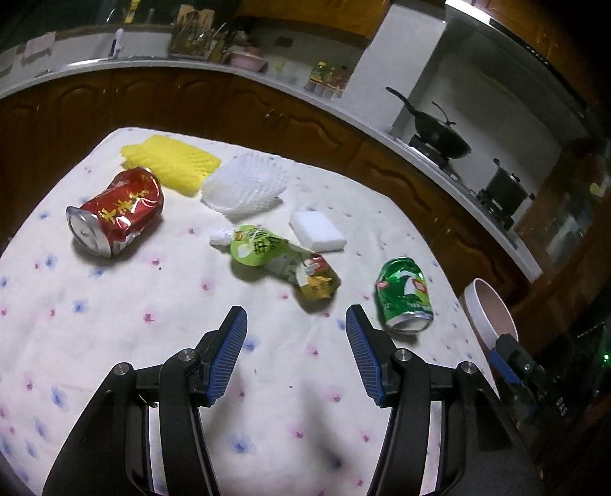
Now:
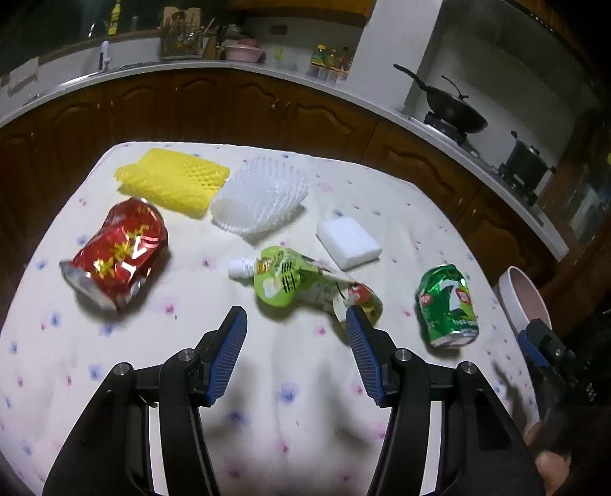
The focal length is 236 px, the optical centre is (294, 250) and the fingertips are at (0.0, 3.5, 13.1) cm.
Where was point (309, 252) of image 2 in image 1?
[281, 235]
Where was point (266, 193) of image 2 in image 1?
[250, 181]
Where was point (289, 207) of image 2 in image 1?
[268, 196]
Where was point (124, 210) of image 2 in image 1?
[129, 176]
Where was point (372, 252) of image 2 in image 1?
[337, 241]
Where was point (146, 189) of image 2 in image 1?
[147, 166]
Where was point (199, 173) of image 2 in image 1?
[194, 159]
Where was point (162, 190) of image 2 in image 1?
[161, 168]
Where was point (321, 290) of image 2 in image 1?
[287, 263]
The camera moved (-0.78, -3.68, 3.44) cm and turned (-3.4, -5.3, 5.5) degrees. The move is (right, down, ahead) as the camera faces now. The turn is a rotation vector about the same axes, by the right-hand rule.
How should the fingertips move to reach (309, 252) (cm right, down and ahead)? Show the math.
Same point in image 1: (281, 235)
Lens distortion: small
Without the rotation = (281, 235) rotated by (3.4, 5.3, -5.5) degrees = (301, 221)
Parallax in y = 221 - 252 = -31 px
Pixels from centre = 221 - 250 = -29 px
Depth = (focal length · move down - pixels from centre · move ahead) / parallax = (236 · (-3.68) - (-29) · 3.44) / (-31) = (-868.48 - (-99.76)) / (-31) = -768.72 / (-31) = 24.8 cm
Right of the camera = (x - centre x) · depth / focal length = (309 - 294) · 24.8 / 236 = 1.6 cm
Down from the camera = (y - centre y) · depth / focal length = (252 - 250) · 24.8 / 236 = 0.2 cm
Offset = (right, down, depth) - fingertips = (1.6, 0.2, 24.8) - (0.0, 3.5, 13.1) = (1.6, -3.3, 11.7) cm
Between the fingers? no
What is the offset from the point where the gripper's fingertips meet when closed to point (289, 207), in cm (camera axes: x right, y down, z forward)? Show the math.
Same point in image 1: (268, 196)
Lens distortion: small
Without the rotation = (268, 196) rotated by (3.4, 5.3, -5.5) degrees = (284, 183)
Parallax in y = 183 - 207 = -24 px
Pixels from centre = 183 - 250 = -67 px
Depth = (focal length · move down - pixels from centre · move ahead) / parallax = (236 · (-3.68) - (-67) · 3.44) / (-24) = (-868.48 - (-230.48)) / (-24) = -638 / (-24) = 26.6 cm
Right of the camera = (x - centre x) · depth / focal length = (289 - 294) · 26.6 / 236 = -0.6 cm
Down from the camera = (y - centre y) · depth / focal length = (207 - 250) · 26.6 / 236 = -4.8 cm
Offset = (right, down, depth) - fingertips = (-0.6, -4.8, 26.6) - (0.0, 3.5, 13.1) = (-0.6, -8.3, 13.5) cm
Between the fingers? no
